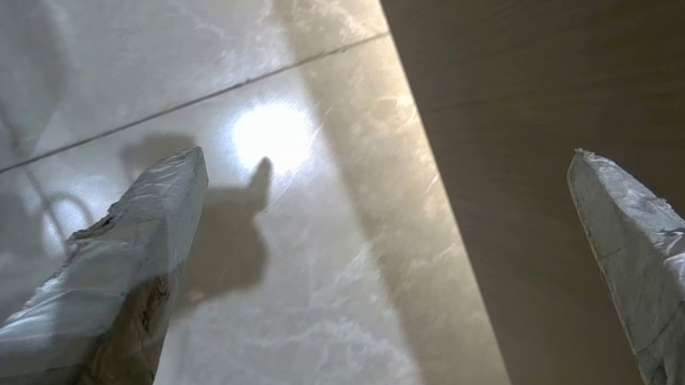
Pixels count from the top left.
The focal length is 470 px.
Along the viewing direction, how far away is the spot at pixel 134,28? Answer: around 530 mm
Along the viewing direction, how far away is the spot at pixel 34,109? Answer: around 523 mm
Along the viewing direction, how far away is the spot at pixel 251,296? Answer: around 601 mm
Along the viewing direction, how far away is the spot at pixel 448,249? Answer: around 665 mm
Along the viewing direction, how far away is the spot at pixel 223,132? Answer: around 573 mm
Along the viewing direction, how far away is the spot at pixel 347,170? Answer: around 609 mm
